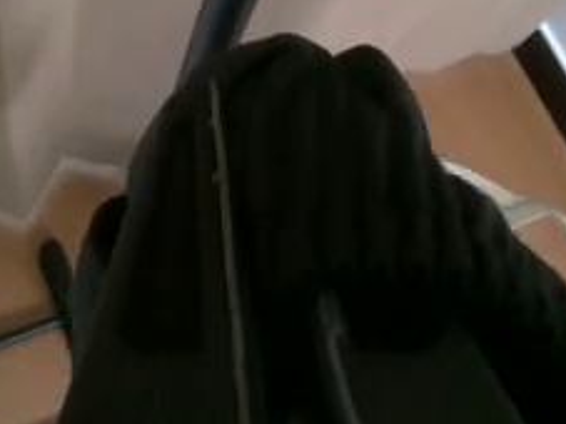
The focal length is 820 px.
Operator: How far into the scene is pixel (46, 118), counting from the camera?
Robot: Around 99 centimeters.
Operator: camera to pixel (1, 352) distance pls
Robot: Around 119 centimeters.
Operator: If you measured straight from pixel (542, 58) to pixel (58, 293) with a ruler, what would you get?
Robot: Around 98 centimeters.
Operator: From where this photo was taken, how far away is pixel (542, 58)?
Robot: Around 156 centimeters.
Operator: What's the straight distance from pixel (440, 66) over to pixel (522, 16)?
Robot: Around 17 centimeters.
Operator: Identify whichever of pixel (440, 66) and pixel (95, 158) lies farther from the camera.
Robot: Pixel (440, 66).
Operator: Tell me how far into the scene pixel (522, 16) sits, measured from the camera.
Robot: Around 143 centimeters.
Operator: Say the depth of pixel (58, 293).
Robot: Around 123 centimeters.
